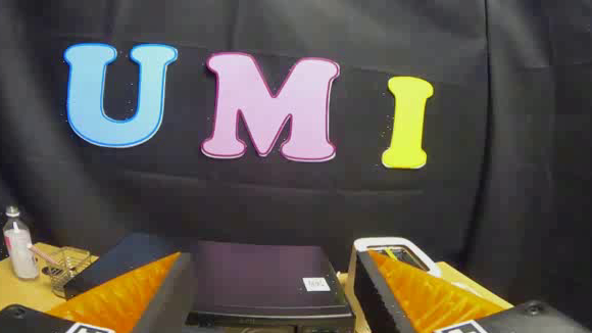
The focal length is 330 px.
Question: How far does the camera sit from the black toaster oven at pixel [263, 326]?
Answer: approx. 12.0 in

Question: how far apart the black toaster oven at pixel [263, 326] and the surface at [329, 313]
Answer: approx. 2.7 in

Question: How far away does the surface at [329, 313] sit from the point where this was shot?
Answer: approx. 12.5 in

